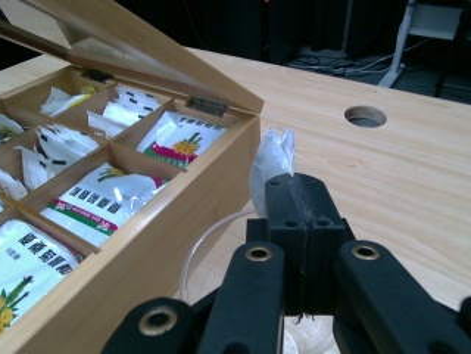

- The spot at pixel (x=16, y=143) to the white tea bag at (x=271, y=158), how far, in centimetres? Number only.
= 22.6
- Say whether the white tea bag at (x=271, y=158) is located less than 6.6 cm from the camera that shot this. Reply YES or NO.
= NO.
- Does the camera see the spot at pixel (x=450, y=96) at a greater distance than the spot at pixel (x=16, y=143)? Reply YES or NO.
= YES.
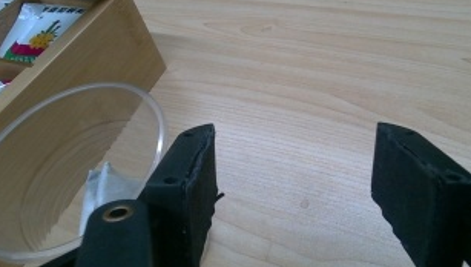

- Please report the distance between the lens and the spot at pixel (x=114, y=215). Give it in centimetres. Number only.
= 6.8
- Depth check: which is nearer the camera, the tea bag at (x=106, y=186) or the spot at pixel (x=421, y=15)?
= tea bag at (x=106, y=186)
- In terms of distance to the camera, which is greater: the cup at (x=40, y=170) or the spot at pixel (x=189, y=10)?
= spot at pixel (x=189, y=10)
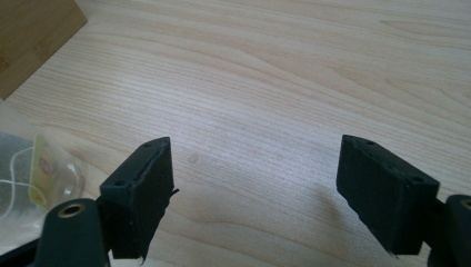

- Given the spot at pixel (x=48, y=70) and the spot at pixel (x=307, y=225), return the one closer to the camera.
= spot at pixel (x=307, y=225)
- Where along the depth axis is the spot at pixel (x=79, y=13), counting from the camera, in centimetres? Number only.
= 19.4
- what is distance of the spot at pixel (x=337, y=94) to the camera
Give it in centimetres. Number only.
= 14.2
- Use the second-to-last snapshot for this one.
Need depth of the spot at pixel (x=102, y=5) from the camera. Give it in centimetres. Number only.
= 21.8
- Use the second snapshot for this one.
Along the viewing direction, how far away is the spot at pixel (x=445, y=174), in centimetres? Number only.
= 6.7
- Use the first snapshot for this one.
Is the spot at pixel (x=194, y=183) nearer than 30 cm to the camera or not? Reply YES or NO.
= YES.
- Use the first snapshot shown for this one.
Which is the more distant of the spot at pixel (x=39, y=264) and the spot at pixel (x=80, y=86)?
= spot at pixel (x=80, y=86)
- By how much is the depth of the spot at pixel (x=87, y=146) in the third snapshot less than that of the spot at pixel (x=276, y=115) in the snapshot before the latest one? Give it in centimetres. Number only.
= 9.3
